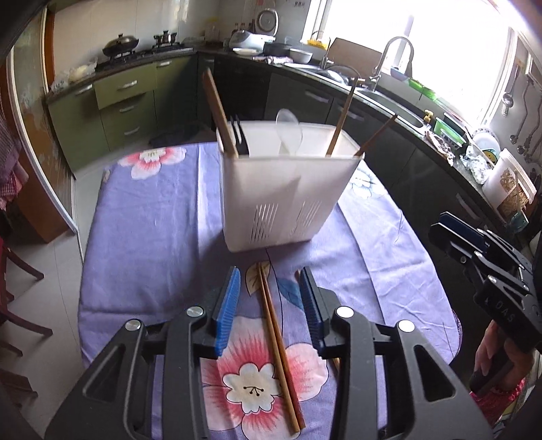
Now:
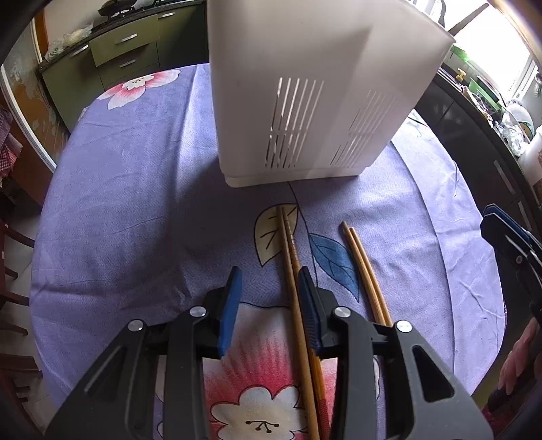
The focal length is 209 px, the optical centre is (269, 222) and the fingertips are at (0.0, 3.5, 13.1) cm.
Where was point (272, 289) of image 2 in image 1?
[256, 308]
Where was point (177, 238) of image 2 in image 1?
[202, 280]
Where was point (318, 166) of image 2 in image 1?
[282, 238]
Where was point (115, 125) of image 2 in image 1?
[142, 196]
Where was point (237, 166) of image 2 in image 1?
[234, 241]
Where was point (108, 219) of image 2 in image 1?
[153, 267]
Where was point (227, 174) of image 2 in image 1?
[229, 244]
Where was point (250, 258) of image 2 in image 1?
[243, 291]
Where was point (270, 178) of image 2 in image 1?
[254, 246]
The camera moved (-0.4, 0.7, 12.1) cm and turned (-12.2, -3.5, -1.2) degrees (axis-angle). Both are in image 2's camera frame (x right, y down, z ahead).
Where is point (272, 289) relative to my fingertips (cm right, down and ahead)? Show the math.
Same point in image 1: (256, 308)
Lens distortion: too large to triangulate
Depth by eye: about 13.3 cm
Right of the camera: about 0.2 cm
Down from the camera: about 4.5 cm
From the fingertips = (right, down, depth) - fingertips = (0.2, 4.5, 13.3) - (0.0, 3.5, 13.1) = (0.2, 1.0, 0.2) cm
Between the fingers? maybe
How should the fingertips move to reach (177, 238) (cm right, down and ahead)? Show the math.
Same point in image 1: (202, 280)
Lens distortion: small
Without the rotation = (202, 280) rotated by (12.2, 3.5, 1.2) degrees = (217, 232)
Parallax in x = 217 - 177 = 40 px
Pixels from centre = 217 - 269 = -52 px
Depth = (focal length * move right - pixels from centre * move ahead) / parallax = (209 * (-0.4) - (-52) * 12.1) / 40 = (-83.6 - (-629.2)) / 40 = 545.6 / 40 = 13.6 cm
Right of the camera: about -6.4 cm
Down from the camera: about 1.1 cm
From the fingertips = (right, down, depth) - fingertips = (-6.4, 1.1, 13.6) - (0.0, 3.5, 13.1) = (-6.4, -2.4, 0.5) cm
Between the fingers? no
